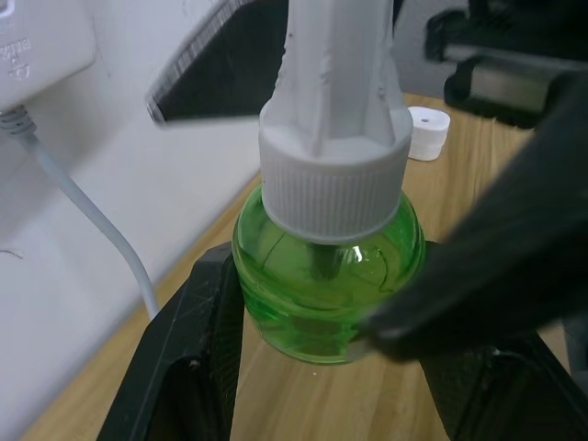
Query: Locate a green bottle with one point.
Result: (323, 277)
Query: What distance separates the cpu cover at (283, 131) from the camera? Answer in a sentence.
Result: The camera can't see the cpu cover from here.
